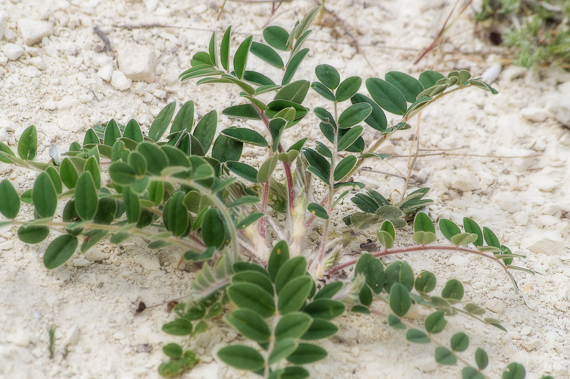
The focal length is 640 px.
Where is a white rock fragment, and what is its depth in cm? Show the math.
Position in the image: (545, 243)
Endpoints: (520, 242), (564, 244)
Apparent size = √((564 - 520)² + (244 - 242)²) = 44 px
Physical size ≈ 1.7 cm
Depth = focal length × physical size / apparent size = 640 × 1.7 / 44 = 24.7 cm
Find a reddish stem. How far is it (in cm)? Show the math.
Position in the image: (418, 249)
Endpoints: (326, 273), (498, 259)
Apparent size = √((498 - 326)² + (273 - 259)²) = 173 px
Physical size ≈ 5.7 cm
Depth = focal length × physical size / apparent size = 640 × 5.7 / 173 = 21.1 cm
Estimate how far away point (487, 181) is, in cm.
28.6
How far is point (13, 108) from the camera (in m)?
0.253
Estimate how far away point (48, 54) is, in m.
0.278
